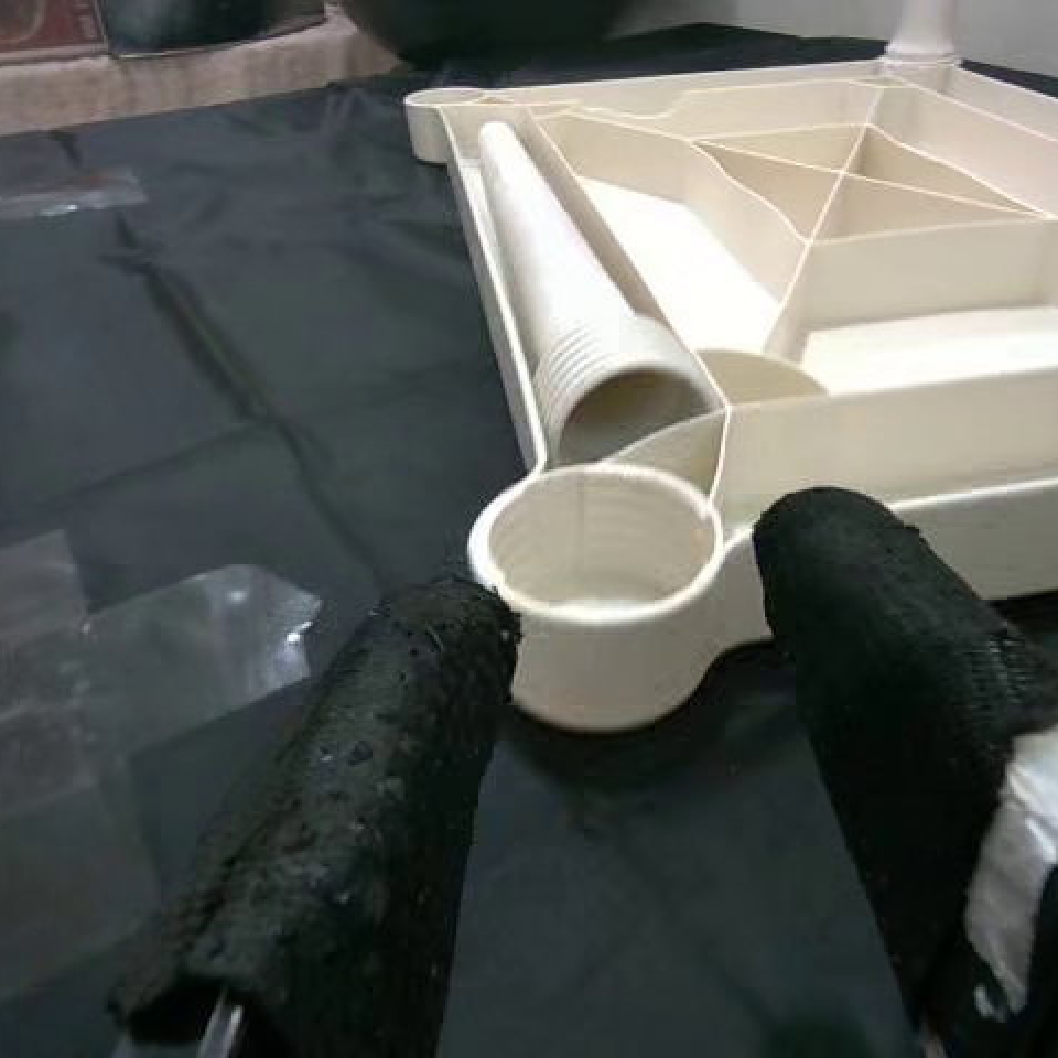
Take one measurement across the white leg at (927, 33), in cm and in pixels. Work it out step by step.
True size ≈ 3.4 cm
Opposite edges: (895, 33), (953, 33)
Size in the image = 953 - 895 = 58 px
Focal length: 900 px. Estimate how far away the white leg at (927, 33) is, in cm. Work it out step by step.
Depth = focal length × true size / size in the image = 900 × 3.4 / 58 = 52.8 cm
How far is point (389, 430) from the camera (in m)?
0.287
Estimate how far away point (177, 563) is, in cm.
23.8
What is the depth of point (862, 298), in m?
0.326
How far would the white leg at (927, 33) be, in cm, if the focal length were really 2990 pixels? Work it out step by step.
Depth = focal length × true size / size in the image = 2990 × 3.4 / 58 = 175.3 cm
